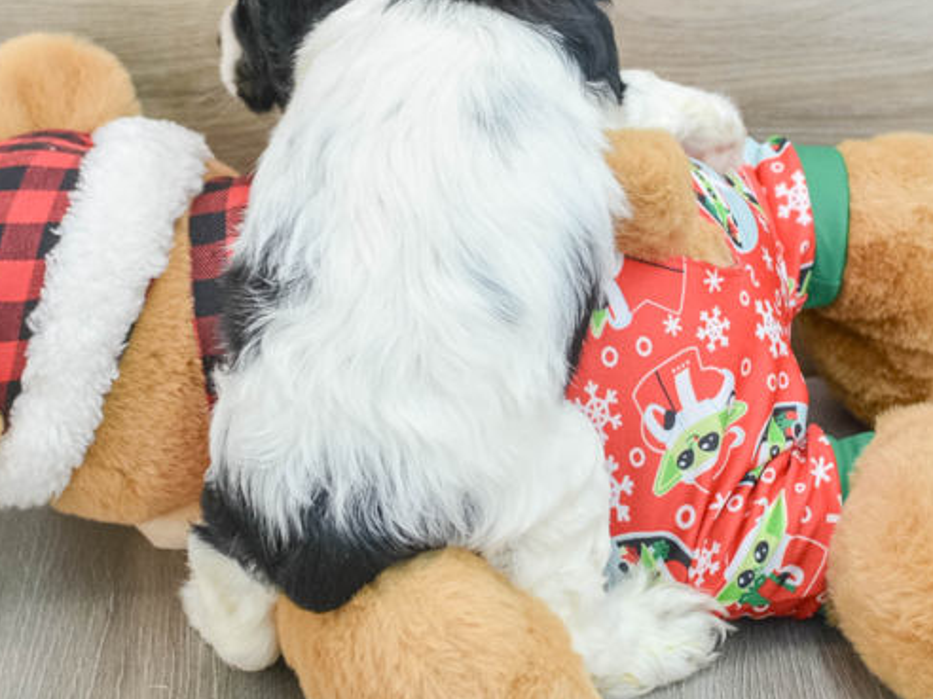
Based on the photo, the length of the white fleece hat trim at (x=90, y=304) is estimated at 15.7cm.
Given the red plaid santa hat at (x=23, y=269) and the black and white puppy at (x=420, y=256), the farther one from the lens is the red plaid santa hat.
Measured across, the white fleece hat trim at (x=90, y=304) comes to 3.7cm.
